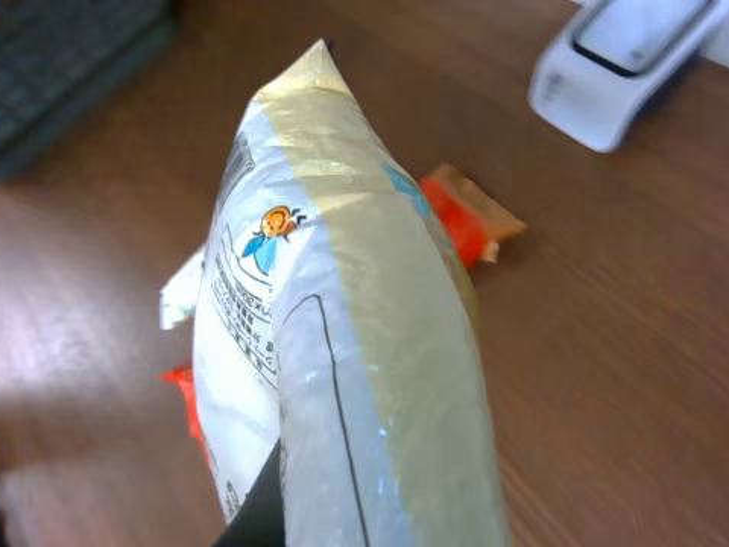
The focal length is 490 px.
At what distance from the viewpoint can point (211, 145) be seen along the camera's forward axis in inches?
21.46

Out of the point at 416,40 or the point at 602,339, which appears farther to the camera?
the point at 416,40

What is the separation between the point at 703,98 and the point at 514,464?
36.3 cm

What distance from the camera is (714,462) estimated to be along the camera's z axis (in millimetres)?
330

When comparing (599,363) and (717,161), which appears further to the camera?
(717,161)

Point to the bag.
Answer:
(343, 327)

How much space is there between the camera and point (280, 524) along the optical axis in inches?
2.33

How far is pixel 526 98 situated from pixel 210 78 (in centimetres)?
37.2

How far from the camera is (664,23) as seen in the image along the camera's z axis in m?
0.39

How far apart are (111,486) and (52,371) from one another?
0.14m

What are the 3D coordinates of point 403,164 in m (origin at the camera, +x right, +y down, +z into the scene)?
(0.037, -0.106, 0.482)

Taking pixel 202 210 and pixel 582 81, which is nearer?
pixel 582 81

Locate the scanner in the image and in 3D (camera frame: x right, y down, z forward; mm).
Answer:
[623, 53], at (206, -175, 401)

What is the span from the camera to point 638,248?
40.2 centimetres

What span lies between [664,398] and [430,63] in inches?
15.28

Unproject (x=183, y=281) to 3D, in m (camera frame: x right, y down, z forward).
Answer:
(-0.170, 0.008, 0.451)

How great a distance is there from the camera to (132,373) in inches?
17.23

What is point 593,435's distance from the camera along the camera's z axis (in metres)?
0.35

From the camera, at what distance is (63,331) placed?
472mm
